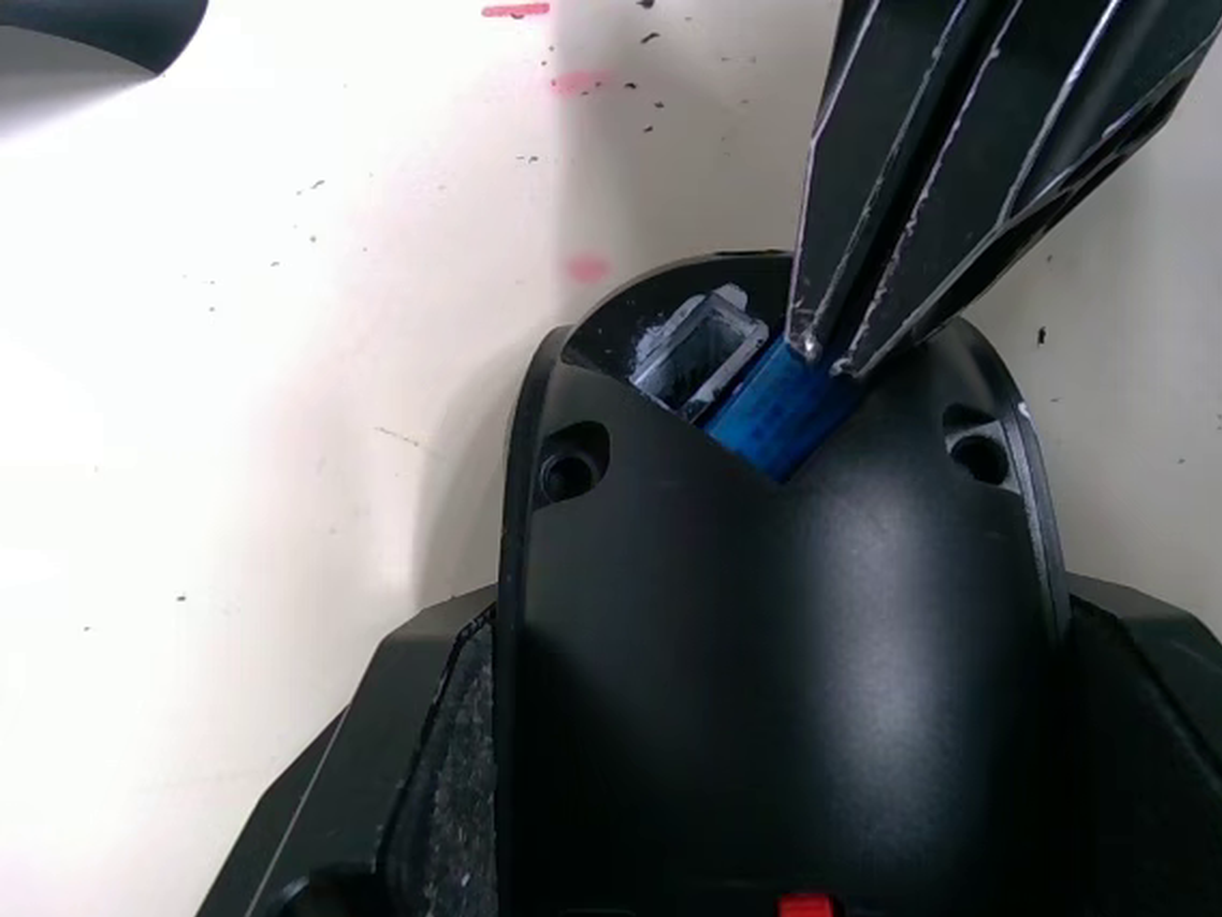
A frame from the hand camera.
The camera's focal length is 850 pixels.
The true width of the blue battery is 1.2 centimeters.
